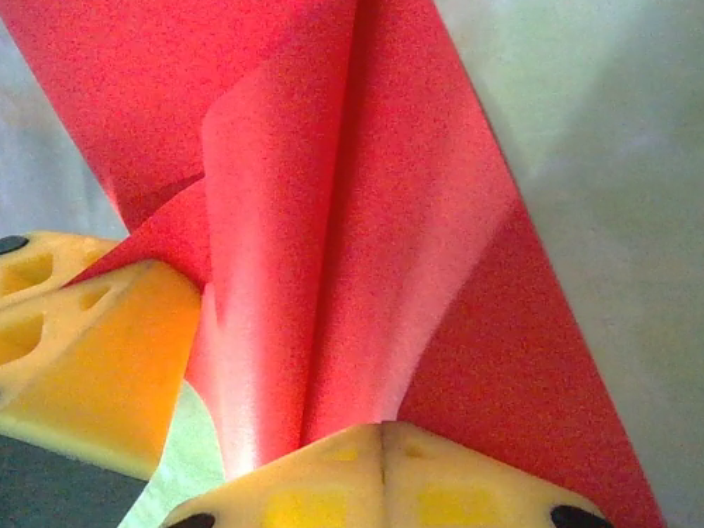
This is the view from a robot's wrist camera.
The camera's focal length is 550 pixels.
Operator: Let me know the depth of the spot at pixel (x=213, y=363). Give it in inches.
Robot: 4.7 inches
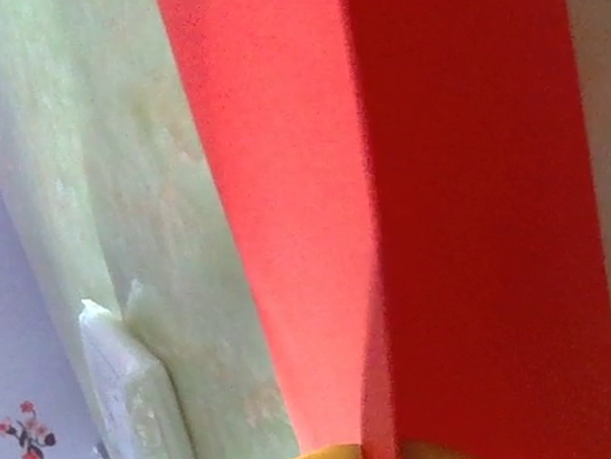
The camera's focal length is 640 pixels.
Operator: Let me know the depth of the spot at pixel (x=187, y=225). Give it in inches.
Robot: 7.6 inches
